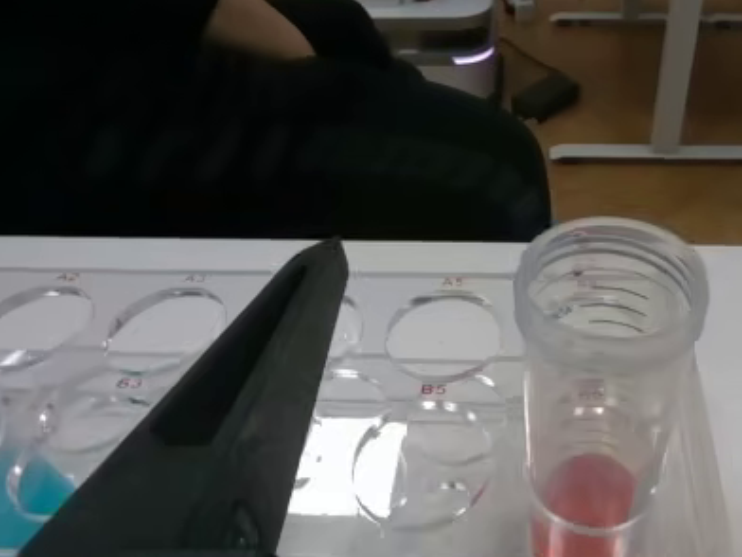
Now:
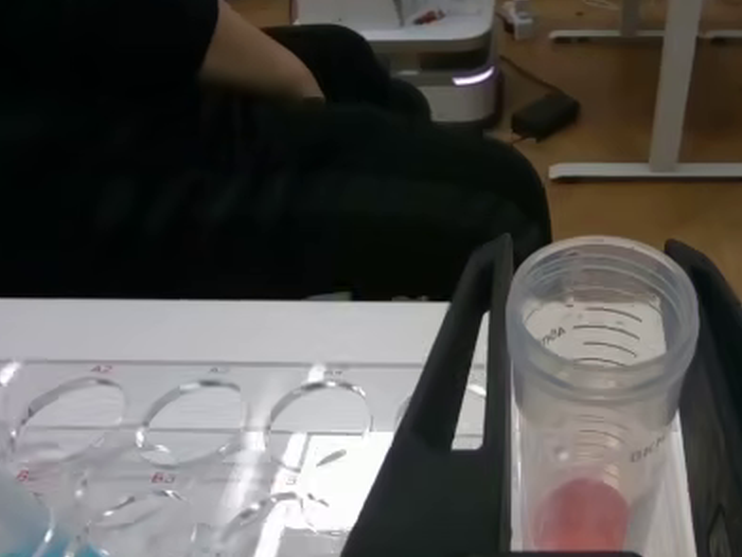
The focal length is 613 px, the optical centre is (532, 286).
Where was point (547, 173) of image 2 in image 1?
[548, 152]
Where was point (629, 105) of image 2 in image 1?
[630, 87]
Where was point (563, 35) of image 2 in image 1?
[564, 17]
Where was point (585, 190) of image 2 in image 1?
[586, 170]
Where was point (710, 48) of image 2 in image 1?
[713, 31]
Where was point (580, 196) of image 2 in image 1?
[580, 176]
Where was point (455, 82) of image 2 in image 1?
[454, 61]
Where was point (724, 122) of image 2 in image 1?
[726, 105]
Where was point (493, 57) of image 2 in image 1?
[493, 38]
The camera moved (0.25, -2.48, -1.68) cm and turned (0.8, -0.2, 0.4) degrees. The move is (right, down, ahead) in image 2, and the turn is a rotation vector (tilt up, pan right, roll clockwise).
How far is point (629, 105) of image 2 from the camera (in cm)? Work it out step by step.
In image 1: (630, 87)
Lens distortion: small
Corrected for the turn = (630, 87) rotated by (-0.8, 0.2, -0.4) degrees = (630, 96)
Shift in y = 96 - 105 = -9 px, too small to triangulate
Depth ≈ 196.2 cm
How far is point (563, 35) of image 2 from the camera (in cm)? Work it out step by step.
In image 1: (564, 17)
Lens distortion: small
Corrected for the turn = (564, 17) rotated by (-0.8, 0.2, -0.4) degrees = (564, 27)
Shift in y = 27 - 35 = -8 px, too small to triangulate
Depth ≈ 237.8 cm
